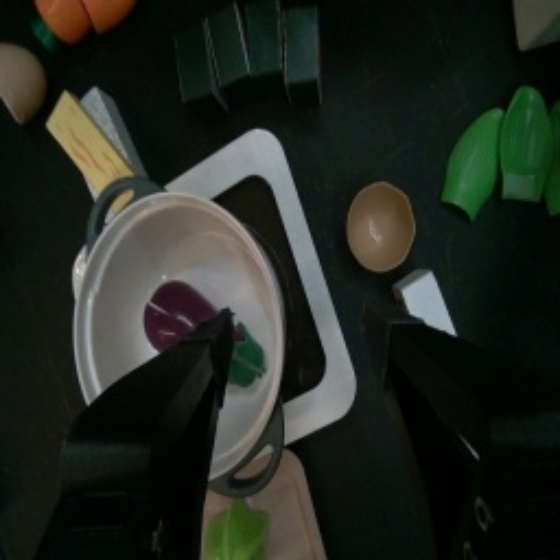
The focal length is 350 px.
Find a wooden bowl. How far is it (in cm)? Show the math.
Position in the image: (383, 219)
Edge pixels: (346, 227), (414, 227)
Span in pixels = 414 − 346 = 68 px
True span ≈ 4.0 cm
Depth = focal length × true span / span in pixels = 350 × 4.0 / 68 = 20.6 cm
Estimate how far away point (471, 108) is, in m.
0.221
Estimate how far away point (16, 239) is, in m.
0.272
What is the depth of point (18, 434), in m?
0.276
